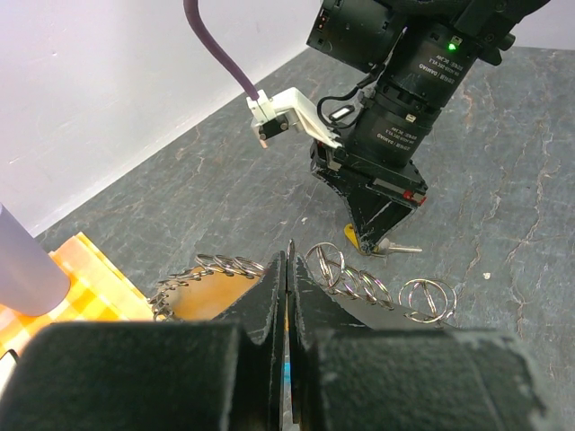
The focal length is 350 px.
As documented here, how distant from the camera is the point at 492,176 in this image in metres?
0.406

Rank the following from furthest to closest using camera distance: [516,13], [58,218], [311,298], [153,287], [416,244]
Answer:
[58,218], [153,287], [416,244], [516,13], [311,298]

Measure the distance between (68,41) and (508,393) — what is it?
647 millimetres

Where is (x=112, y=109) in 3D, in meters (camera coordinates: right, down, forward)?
(-0.300, -0.178, 0.583)

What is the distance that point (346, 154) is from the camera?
0.917 feet

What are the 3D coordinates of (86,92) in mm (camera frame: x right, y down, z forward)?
(-322, -194, 546)

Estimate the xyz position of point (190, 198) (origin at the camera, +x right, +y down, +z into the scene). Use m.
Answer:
(-0.149, -0.026, 0.511)

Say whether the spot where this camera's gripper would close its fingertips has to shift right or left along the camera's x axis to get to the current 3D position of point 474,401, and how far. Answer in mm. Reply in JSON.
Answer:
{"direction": "right", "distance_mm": 17}

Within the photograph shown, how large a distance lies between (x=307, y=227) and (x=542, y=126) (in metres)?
0.328

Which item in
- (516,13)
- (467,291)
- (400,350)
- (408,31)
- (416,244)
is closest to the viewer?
(400,350)

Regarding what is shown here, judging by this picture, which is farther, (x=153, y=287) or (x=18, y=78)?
(x=18, y=78)

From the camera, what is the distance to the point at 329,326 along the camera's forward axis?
0.077 metres

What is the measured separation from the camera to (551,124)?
17.45 inches

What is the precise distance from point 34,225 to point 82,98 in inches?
8.52

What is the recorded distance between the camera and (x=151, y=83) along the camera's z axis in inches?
24.15

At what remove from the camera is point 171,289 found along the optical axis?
16.4 cm

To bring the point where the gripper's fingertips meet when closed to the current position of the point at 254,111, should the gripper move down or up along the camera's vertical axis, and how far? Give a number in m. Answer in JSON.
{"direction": "up", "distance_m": 0.101}

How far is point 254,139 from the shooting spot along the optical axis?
1.903ft

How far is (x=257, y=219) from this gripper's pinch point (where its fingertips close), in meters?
0.303

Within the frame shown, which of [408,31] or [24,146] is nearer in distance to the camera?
[408,31]

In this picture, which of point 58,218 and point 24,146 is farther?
point 58,218

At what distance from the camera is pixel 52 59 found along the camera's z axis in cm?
50.0

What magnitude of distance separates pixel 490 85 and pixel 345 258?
1.247 feet

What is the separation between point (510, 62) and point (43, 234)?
2.582 feet

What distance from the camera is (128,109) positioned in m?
0.599

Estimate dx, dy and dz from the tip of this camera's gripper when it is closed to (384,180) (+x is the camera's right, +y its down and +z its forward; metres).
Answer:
(0.078, -0.048, 0.143)

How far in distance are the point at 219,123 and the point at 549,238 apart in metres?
0.530
